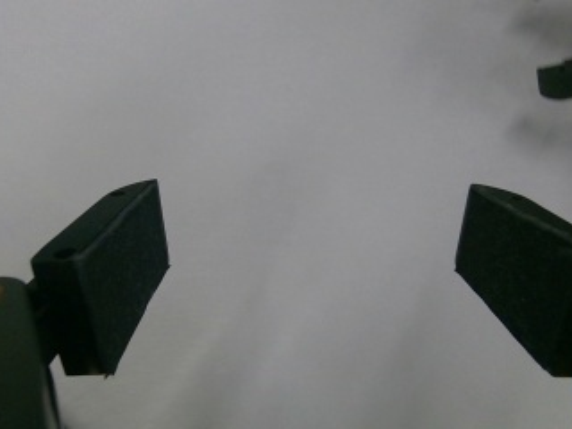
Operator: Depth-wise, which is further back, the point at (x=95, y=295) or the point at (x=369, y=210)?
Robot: The point at (x=369, y=210)
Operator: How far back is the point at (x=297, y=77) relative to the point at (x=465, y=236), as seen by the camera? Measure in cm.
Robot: 12.4cm
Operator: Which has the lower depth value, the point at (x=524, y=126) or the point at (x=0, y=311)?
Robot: The point at (x=0, y=311)
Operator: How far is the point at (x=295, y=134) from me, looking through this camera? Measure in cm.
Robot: 21.3cm
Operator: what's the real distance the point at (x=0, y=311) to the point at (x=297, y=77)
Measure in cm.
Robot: 19.6cm
